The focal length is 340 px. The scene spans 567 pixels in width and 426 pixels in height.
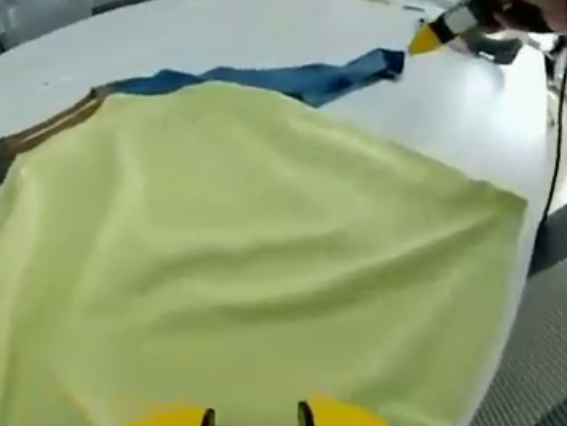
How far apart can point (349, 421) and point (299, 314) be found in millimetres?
75

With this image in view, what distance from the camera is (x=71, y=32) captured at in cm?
67.9

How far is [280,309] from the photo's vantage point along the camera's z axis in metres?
0.161

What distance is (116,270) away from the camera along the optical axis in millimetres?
166

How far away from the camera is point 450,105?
38.0cm

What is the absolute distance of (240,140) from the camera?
0.264m

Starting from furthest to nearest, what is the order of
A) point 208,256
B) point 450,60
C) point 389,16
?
point 389,16 > point 450,60 > point 208,256

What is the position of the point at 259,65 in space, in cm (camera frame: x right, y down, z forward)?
(-2.6, -19.0, 40.7)

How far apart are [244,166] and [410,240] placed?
0.123 m

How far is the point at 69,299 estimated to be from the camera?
150 millimetres

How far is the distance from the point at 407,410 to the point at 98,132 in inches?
12.07

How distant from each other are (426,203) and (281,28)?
0.497m

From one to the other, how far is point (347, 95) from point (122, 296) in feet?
0.997

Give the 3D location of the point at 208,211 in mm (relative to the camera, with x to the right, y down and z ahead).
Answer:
(-46, -1, 206)

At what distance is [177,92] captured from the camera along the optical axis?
0.323m

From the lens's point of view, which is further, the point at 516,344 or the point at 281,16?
the point at 281,16

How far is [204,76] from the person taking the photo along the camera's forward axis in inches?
14.25

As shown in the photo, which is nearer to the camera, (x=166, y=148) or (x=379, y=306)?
(x=379, y=306)

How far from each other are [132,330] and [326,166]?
17.2 cm

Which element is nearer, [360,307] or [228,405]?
[228,405]

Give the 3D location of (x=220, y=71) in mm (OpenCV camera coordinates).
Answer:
(-68, -167, 371)

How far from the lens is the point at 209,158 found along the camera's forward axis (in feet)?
0.807

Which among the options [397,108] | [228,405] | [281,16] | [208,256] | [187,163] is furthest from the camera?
[281,16]
